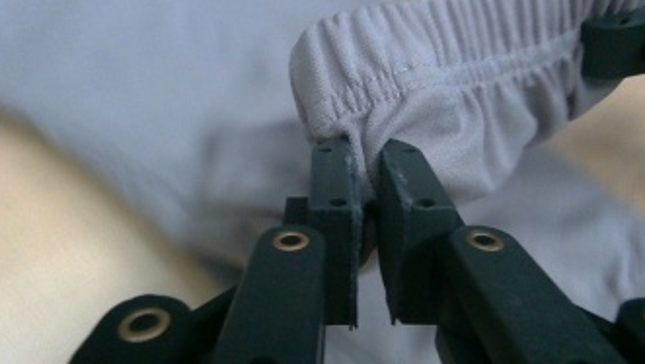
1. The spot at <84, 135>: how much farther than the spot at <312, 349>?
by 13.3 cm
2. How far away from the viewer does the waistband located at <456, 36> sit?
The depth is 13.0 cm.
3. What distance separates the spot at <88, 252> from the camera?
I'd say 15.8 cm.
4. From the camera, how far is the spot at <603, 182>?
Looks like 22.4 cm.
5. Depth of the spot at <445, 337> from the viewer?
Looks like 7.3 cm.
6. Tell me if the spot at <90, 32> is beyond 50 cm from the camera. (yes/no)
No.
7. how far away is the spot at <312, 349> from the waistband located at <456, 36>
Roughly 11.1 cm.
